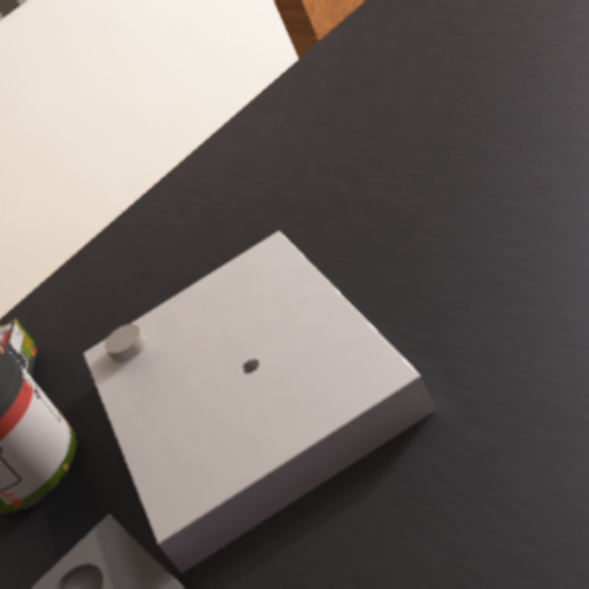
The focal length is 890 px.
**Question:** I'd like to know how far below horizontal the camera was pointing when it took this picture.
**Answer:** 36 degrees

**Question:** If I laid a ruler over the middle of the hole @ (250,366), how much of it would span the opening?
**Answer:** 1.0 cm

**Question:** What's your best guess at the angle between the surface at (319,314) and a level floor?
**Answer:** 0 degrees

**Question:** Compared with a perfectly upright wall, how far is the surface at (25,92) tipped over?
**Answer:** 0 degrees

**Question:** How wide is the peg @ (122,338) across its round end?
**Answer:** 2.3 cm

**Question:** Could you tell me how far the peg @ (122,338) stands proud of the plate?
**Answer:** 0.8 cm

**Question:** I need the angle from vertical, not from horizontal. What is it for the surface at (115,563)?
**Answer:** 90 degrees

